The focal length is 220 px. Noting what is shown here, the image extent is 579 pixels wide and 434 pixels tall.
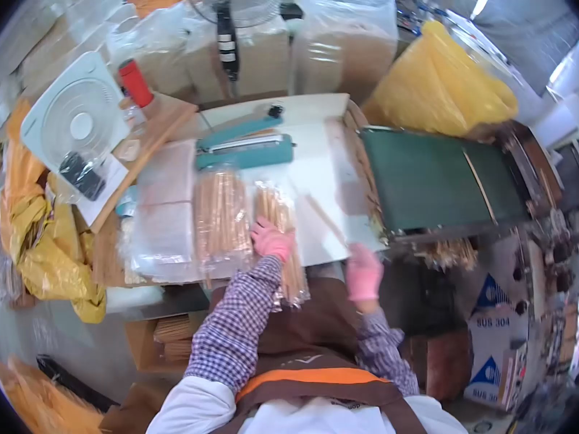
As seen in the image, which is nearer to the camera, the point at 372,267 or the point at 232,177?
the point at 372,267

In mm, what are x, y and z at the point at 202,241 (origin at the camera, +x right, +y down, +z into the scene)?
(-240, 67, 580)

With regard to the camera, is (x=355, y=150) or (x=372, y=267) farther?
(x=355, y=150)

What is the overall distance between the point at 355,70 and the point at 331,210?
0.74 m

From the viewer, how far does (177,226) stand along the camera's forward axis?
23.13 inches

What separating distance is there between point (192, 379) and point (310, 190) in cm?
56.7

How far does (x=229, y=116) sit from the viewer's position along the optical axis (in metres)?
0.68

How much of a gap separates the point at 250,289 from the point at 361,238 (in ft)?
1.18

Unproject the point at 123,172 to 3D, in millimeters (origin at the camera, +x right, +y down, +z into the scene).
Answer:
(-494, -128, 519)

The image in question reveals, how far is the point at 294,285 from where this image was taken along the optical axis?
1.770 ft

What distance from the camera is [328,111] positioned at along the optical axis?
2.348ft

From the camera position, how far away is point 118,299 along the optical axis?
29.29 inches

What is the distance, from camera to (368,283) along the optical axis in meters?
0.40

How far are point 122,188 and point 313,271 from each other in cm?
61.1

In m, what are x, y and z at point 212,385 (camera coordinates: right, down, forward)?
(-0.091, 0.198, 0.194)

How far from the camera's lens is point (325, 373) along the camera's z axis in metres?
0.26

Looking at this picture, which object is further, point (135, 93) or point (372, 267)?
point (135, 93)

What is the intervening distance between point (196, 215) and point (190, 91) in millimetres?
814

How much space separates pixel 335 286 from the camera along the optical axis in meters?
0.58

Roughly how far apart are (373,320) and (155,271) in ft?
1.96

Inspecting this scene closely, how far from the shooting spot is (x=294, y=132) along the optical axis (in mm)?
760
